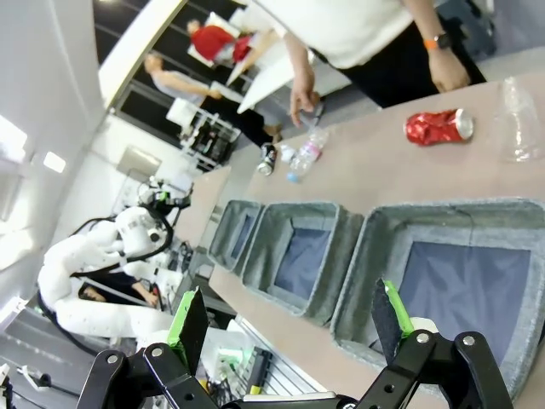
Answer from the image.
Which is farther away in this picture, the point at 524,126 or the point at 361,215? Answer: point at 361,215
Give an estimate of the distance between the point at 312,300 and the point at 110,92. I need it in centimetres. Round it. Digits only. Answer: 679
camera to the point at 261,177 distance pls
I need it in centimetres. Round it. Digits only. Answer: 116
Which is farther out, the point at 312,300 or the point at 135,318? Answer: point at 135,318
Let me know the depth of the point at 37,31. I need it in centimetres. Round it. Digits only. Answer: 168
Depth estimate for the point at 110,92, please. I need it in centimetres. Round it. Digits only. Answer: 569
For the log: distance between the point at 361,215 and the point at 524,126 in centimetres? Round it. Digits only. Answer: 34
